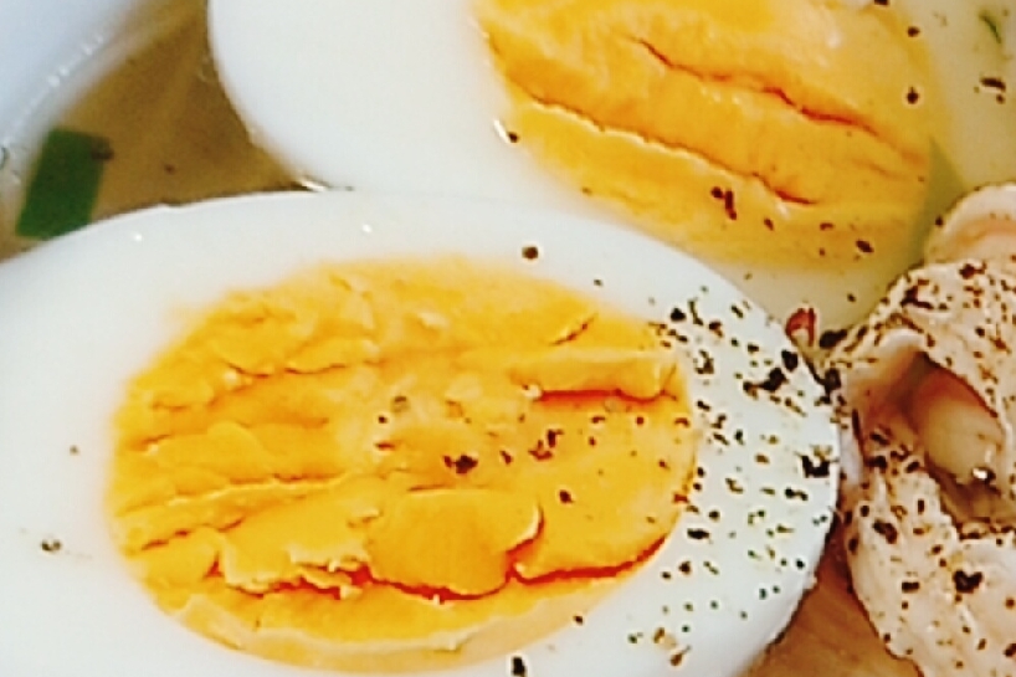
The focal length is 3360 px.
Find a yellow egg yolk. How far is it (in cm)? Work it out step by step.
Location: (400, 465)
Endpoints: (107, 499), (693, 425)
Size in pixels = √((693 - 107)² + (499 - 425)²) = 591 px
Real size ≈ 3.4 cm
Depth = focal length · real size / size in pixels = 3360 · 3.4 / 591 = 19.3 cm
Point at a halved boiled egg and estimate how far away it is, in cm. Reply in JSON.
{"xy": [340, 492], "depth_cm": 18.9}
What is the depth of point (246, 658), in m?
0.186
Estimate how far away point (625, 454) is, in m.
0.194
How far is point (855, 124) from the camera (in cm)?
21.7
